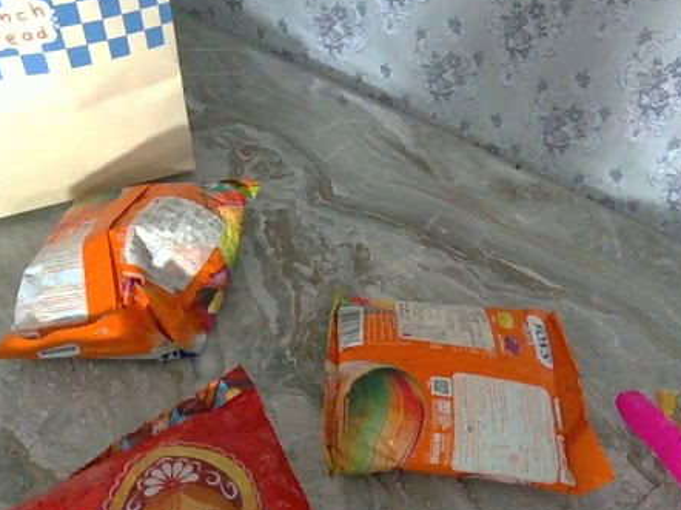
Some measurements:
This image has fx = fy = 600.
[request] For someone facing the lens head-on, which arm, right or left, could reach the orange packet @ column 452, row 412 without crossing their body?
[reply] Left.
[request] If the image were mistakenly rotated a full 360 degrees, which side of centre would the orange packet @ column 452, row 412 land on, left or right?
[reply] Right.
